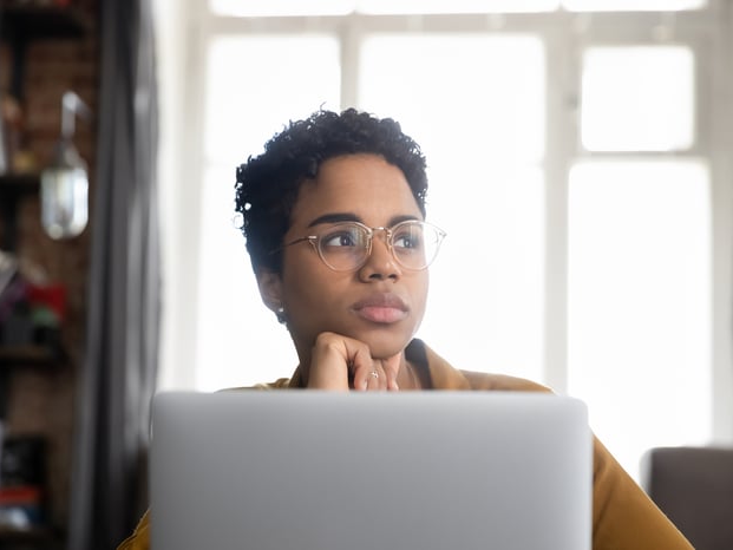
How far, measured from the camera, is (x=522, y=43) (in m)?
4.00

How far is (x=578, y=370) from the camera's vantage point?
3.88m

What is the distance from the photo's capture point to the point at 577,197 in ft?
12.9

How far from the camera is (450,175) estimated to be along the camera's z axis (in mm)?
3910

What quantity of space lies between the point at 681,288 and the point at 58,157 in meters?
2.09

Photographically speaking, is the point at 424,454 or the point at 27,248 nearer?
the point at 424,454

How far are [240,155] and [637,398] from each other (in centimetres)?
161

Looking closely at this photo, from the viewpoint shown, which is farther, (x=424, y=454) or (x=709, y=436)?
(x=709, y=436)

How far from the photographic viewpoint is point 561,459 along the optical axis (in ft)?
2.59

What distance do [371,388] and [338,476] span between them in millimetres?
503

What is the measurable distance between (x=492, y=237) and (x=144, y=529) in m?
2.85

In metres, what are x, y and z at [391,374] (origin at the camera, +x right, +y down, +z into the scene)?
(0.03, 0.12, 1.37)

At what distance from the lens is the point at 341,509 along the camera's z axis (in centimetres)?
80

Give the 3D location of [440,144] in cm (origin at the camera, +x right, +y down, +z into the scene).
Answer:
(26, -45, 393)

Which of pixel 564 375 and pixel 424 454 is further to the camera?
pixel 564 375

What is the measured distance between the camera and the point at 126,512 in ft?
12.0

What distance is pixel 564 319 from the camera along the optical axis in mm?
3903

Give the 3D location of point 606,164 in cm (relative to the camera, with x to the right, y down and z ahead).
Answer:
(83, -38, 395)

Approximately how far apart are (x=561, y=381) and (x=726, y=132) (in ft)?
3.35

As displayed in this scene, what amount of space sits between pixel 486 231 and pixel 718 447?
190 centimetres

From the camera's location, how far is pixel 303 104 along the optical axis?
399 centimetres
